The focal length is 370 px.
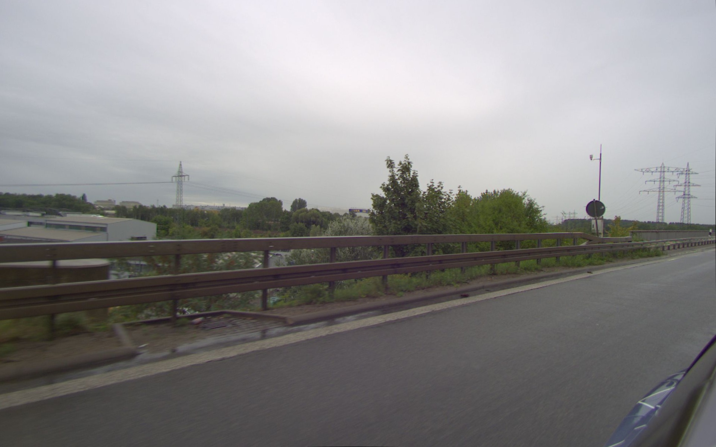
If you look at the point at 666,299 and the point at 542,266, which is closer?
the point at 666,299

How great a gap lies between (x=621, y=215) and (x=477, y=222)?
1384 centimetres

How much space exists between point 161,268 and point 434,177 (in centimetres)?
1038

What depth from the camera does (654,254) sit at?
16707 mm

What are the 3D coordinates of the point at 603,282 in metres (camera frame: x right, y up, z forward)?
(6.14, -1.50, 9.06)

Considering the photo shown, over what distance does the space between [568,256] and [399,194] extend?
6441mm

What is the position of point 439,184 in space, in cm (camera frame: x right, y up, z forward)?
(345, 134, 1483)

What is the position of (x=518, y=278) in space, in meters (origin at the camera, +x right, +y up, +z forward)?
(4.15, -1.44, 9.30)

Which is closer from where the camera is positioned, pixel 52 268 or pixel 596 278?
pixel 52 268

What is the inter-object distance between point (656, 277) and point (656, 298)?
10.9 ft

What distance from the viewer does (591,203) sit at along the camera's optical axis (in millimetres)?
16558

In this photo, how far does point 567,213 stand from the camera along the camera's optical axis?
21968 millimetres

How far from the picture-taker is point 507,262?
35.5 ft

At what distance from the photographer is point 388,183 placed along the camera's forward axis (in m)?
15.4

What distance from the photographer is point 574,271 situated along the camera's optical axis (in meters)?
11.0

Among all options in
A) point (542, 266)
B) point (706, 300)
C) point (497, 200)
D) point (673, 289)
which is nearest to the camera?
point (706, 300)

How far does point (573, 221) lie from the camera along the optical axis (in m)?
21.6

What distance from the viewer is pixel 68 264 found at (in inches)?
208

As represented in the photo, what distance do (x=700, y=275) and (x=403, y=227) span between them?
29.9 ft

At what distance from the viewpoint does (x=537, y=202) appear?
19.3m

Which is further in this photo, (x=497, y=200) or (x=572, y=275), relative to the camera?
(x=497, y=200)

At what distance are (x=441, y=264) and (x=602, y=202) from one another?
12.3 meters

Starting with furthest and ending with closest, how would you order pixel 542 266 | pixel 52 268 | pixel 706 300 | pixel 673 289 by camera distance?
pixel 542 266
pixel 673 289
pixel 706 300
pixel 52 268
